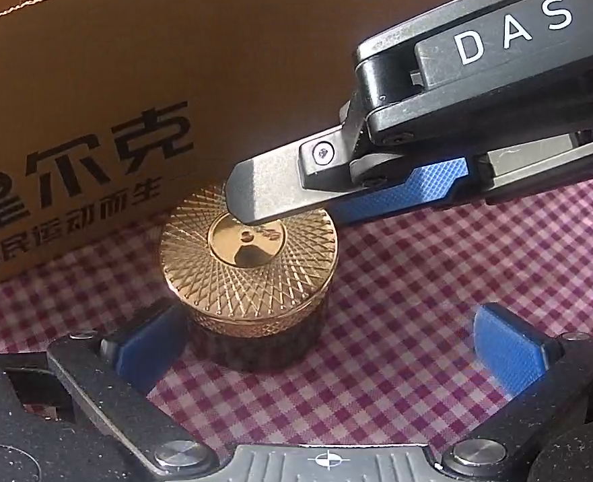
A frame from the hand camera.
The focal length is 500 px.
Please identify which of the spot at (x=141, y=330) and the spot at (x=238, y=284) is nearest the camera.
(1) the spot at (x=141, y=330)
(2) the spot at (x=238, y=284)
(1)
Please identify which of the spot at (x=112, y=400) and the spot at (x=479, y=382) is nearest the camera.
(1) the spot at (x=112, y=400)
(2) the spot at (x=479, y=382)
(1)
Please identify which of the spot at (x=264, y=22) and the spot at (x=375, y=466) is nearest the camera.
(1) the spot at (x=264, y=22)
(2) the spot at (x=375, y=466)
(2)
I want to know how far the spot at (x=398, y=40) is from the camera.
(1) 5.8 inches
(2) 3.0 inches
(2)
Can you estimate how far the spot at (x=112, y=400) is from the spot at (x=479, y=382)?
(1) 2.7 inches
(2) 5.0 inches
(2)
